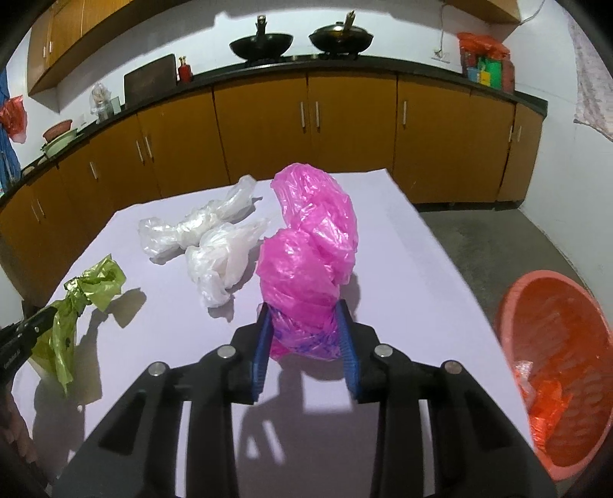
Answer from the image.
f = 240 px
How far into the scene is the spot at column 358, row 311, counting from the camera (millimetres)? Close to 190 millimetres.
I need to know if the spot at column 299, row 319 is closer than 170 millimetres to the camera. Yes.
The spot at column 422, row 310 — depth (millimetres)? 180 millimetres, roughly.
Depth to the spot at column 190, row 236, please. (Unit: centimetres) Maybe 25.4 centimetres.
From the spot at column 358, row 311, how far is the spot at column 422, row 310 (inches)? It's about 2.3 inches.
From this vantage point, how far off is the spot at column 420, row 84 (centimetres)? Roughly 72.9 centimetres.
